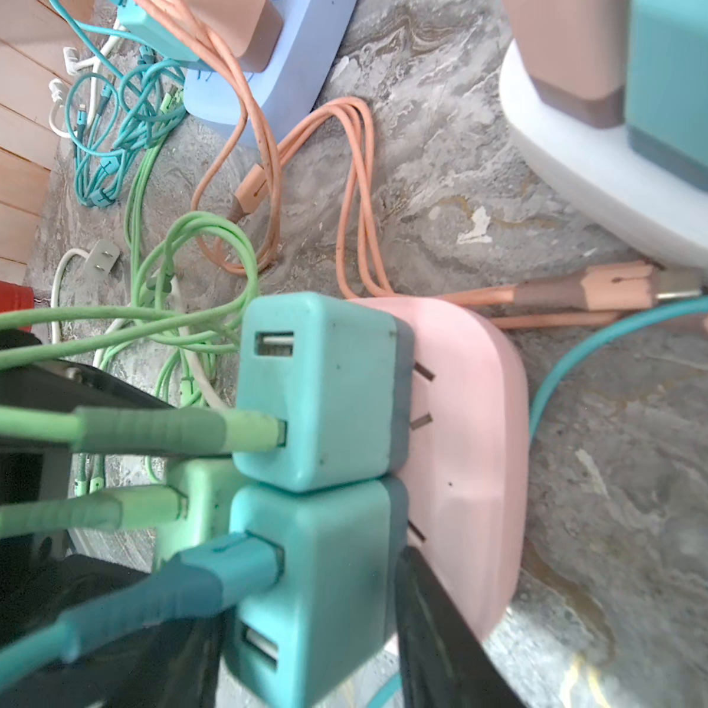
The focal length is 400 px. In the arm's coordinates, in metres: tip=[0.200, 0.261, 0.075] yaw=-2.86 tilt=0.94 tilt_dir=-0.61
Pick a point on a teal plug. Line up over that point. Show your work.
Teal plug: at (317, 582)
Where the gripper would land: (299, 572)
Gap right in the image ≈ 0.013 m
Gap up in the image ≈ 0.003 m
Image right, in the arm's axes = (cos(yaw), sin(yaw)) = (cos(-2.86), sin(-2.86)) = (-0.961, -0.278)
Image up, in the arm's axes = (-sin(yaw), cos(yaw)) = (0.278, -0.961)
Move = gap right * image right + gap up * image up = 0.013 * (-0.961, -0.278) + 0.003 * (0.278, -0.961) = (-0.012, -0.006) m
New position = tip + move = (0.200, 0.261) + (-0.012, -0.006) = (0.188, 0.255) m
Length of the move = sqrt((-0.012)^2 + (-0.006)^2) = 0.013 m
Lined up before the move (within 0.02 m)? 0.013 < 0.02, so yes
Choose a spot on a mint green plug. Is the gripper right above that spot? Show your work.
Mint green plug: at (203, 490)
Where the gripper would land: (299, 572)
Gap right in the image ≈ -0.020 m
Gap up in the image ≈ 0.017 m
Image right, in the arm's axes = (cos(yaw), sin(yaw)) = (cos(-2.86), sin(-2.86)) = (-0.961, -0.278)
Image up, in the arm's axes = (-sin(yaw), cos(yaw)) = (0.278, -0.961)
Move = gap right * image right + gap up * image up = -0.020 * (-0.961, -0.278) + 0.017 * (0.278, -0.961) = (0.024, -0.011) m
New position = tip + move = (0.200, 0.261) + (0.024, -0.011) = (0.224, 0.250) m
Length of the move = sqrt(0.024^2 + (-0.011)^2) = 0.026 m
Lined up (within 0.02 m)? 0.026 >= 0.02, so no
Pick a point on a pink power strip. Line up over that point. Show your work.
Pink power strip: at (470, 429)
Where the gripper would land: (299, 572)
Gap right in the image ≈ 0.032 m
Gap up in the image ≈ 0.031 m
Image right, in the arm's axes = (cos(yaw), sin(yaw)) = (cos(-2.86), sin(-2.86)) = (-0.961, -0.278)
Image up, in the arm's axes = (-sin(yaw), cos(yaw)) = (0.278, -0.961)
Move = gap right * image right + gap up * image up = 0.032 * (-0.961, -0.278) + 0.031 * (0.278, -0.961) = (-0.022, -0.039) m
New position = tip + move = (0.200, 0.261) + (-0.022, -0.039) = (0.178, 0.222) m
Length of the move = sqrt((-0.022)^2 + (-0.039)^2) = 0.045 m
Lined up before the move (within 0.02 m)? 0.045 >= 0.02, so no
